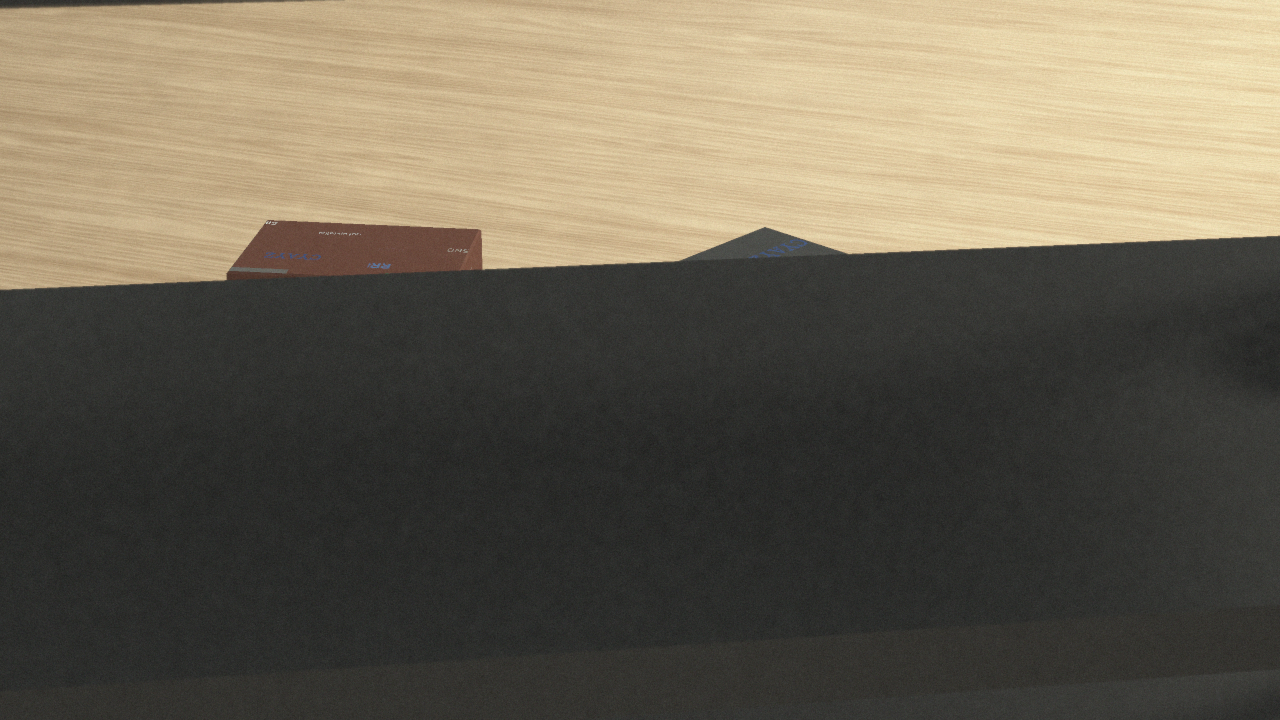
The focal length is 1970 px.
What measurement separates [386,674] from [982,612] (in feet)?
0.354

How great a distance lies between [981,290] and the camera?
0.498 meters

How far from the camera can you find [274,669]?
33.9 centimetres

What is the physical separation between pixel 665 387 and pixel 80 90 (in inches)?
30.96

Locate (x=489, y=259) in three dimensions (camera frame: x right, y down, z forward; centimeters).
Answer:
(-6.9, -4.6, 90.5)

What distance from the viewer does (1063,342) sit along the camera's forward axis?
46.9 cm

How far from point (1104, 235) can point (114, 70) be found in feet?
1.957

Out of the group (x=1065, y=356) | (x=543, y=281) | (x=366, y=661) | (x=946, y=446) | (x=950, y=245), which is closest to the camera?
(x=366, y=661)

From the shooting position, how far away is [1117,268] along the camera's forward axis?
1.680ft

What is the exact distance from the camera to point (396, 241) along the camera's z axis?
711mm

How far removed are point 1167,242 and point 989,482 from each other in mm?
155

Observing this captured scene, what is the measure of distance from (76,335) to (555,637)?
0.577 feet

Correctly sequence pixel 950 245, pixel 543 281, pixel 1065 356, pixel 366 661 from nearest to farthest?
pixel 366 661
pixel 1065 356
pixel 543 281
pixel 950 245

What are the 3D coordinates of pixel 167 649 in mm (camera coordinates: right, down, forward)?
(-83, 51, 345)

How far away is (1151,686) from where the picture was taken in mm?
569

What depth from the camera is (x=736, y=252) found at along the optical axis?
85.1cm

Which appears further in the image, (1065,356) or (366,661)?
(1065,356)

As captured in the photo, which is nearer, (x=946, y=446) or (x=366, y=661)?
(x=366, y=661)

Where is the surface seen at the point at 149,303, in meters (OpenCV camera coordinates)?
(-0.121, -0.014, 0.485)

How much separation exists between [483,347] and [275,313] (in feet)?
0.182

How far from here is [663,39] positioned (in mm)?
1251

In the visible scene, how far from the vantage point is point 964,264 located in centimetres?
51.4

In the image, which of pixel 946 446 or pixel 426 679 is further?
pixel 946 446
